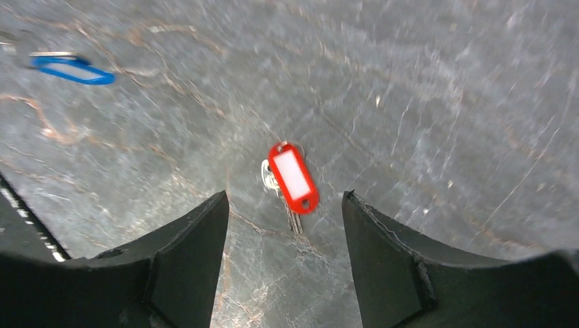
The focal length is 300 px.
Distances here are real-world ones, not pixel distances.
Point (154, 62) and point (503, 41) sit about 244 mm from each other.
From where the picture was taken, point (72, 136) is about 208 mm away.
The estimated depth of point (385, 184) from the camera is 195 mm.
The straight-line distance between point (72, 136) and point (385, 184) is 221 mm.
